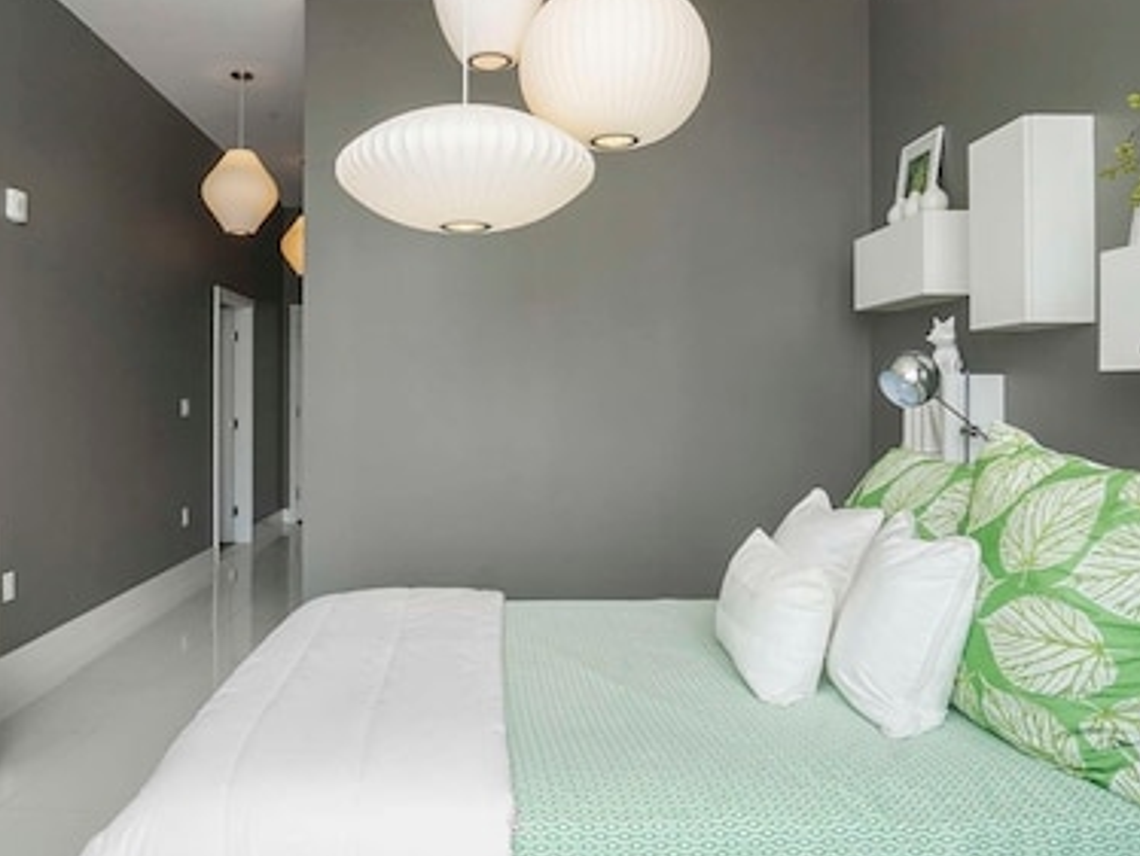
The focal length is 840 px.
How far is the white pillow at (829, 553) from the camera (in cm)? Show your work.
Edge pixels: (883, 514), (835, 606)
True size ≈ 24.8 cm
Apparent size = √((883 - 835)² + (606 - 514)²) = 104 px
Depth = focal length × true size / apparent size = 840 × 24.8 / 104 = 200.3 cm
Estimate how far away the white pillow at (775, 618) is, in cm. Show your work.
Edge pixels: (762, 530), (762, 702)
True size ≈ 34.1 cm
Apparent size = 702 - 530 = 172 px
Depth = focal length × true size / apparent size = 840 × 34.1 / 172 = 166.5 cm
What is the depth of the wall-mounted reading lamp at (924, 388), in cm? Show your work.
Edge pixels: (909, 350), (972, 438)
True size ≈ 29.9 cm
Apparent size = √((972 - 909)² + (438 - 350)²) = 108 px
Depth = focal length × true size / apparent size = 840 × 29.9 / 108 = 232.6 cm
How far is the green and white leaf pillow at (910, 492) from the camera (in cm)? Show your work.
Edge pixels: (857, 483), (968, 511)
True size ≈ 27.8 cm
Apparent size = √((968 - 857)² + (511 - 483)²) = 114 px
Depth = focal length × true size / apparent size = 840 × 27.8 / 114 = 204.8 cm
